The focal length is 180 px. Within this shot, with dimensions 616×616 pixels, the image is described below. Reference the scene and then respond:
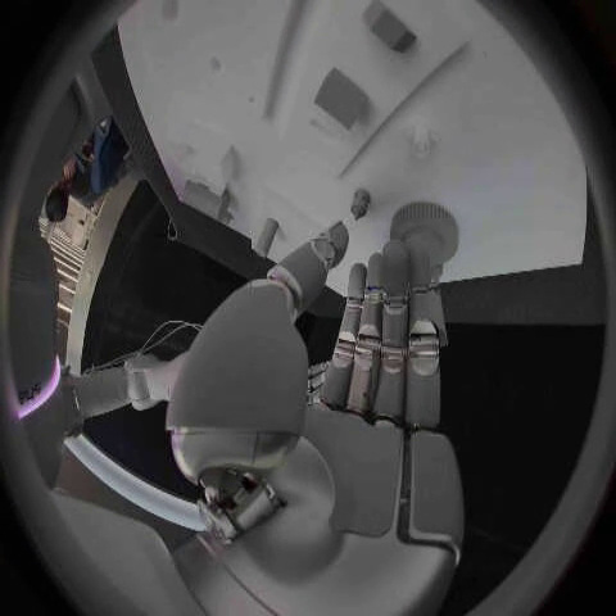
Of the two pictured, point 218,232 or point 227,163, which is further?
point 218,232

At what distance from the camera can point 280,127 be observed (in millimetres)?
99

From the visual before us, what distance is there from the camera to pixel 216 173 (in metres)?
0.139

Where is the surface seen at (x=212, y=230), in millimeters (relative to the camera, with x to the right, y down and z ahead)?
(-222, -142, 341)

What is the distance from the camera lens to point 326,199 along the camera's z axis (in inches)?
5.89

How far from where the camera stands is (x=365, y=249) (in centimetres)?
19.6

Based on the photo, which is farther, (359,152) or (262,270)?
(262,270)

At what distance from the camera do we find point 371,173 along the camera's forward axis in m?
0.108

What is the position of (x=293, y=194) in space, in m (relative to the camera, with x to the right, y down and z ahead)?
(-0.018, -0.091, 0.159)

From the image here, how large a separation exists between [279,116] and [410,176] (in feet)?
0.317

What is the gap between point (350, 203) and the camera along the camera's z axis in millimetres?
144

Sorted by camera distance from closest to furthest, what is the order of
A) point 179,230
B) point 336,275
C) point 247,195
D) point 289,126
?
point 289,126
point 247,195
point 336,275
point 179,230

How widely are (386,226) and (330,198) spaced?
0.057 meters

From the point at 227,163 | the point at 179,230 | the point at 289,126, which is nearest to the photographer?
the point at 289,126

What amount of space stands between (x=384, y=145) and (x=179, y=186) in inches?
11.58

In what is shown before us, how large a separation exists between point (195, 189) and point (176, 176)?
0.065m

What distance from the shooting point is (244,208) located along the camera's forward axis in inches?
8.41

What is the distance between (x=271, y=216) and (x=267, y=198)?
23mm

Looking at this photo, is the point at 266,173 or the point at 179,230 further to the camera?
the point at 179,230

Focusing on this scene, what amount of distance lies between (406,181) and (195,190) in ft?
0.753

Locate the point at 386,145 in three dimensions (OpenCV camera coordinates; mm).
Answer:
(48, -82, 85)

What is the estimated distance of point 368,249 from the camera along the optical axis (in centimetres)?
19.2

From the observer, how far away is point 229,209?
231 millimetres
